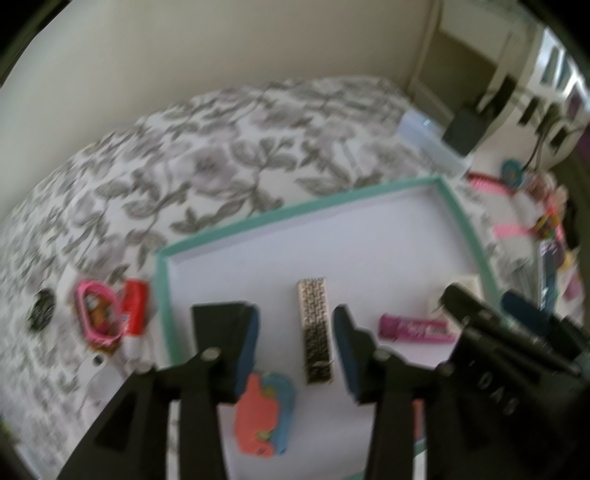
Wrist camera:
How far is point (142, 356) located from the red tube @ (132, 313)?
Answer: about 4 centimeters
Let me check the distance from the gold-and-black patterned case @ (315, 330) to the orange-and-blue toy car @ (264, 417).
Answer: about 8 centimeters
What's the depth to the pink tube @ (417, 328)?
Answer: about 16 centimeters
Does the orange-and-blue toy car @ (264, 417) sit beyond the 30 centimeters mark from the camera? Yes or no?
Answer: no
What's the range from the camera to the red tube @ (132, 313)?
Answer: about 16 centimeters
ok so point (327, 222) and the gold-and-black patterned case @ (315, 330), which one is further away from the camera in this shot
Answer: point (327, 222)
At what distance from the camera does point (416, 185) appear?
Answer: about 20 centimeters
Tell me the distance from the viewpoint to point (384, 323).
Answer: about 17 centimeters
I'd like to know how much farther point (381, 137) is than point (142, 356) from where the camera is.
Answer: about 10 centimeters
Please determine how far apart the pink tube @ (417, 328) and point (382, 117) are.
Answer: about 29 centimeters
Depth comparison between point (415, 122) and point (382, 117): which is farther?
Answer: point (382, 117)
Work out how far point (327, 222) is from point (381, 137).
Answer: about 16 centimeters
